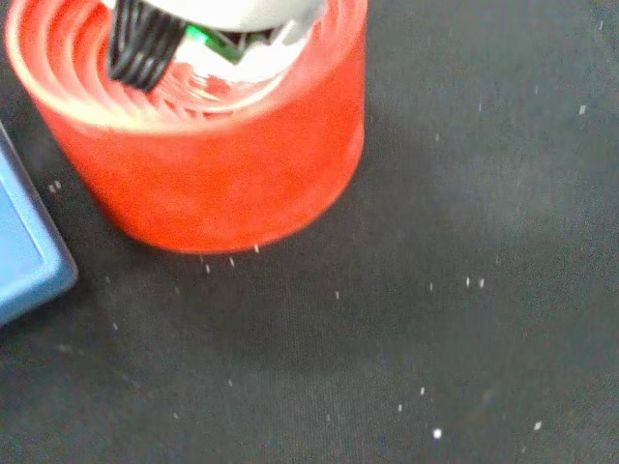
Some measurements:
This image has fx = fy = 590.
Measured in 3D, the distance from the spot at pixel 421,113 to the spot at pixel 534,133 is 3.6 cm.
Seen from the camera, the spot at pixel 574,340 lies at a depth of 15.2 cm.
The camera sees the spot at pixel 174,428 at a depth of 14.5 cm.
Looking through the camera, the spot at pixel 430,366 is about 15.0 cm away.
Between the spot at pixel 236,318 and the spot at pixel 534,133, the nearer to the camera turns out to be the spot at pixel 236,318.
